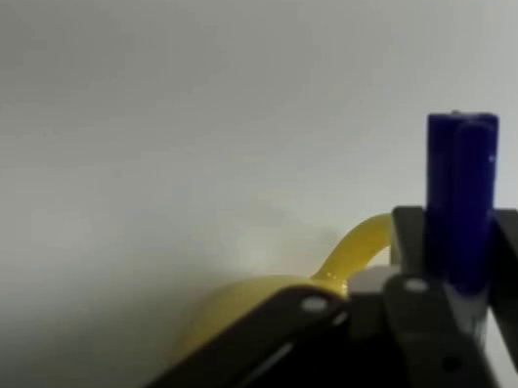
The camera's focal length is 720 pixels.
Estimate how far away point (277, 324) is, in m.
0.114
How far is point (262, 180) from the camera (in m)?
0.291
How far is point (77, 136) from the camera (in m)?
0.256
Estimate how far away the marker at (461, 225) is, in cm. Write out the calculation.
Actual size ≈ 1.3 cm
Opposite edges: (426, 224), (490, 226)
Size in the image = √((490 − 426)² + (226 − 224)²) = 64 px
Distance from the camera = focal length × actual size ÷ size in the image = 720 × 1.3 ÷ 64 = 14.6 cm
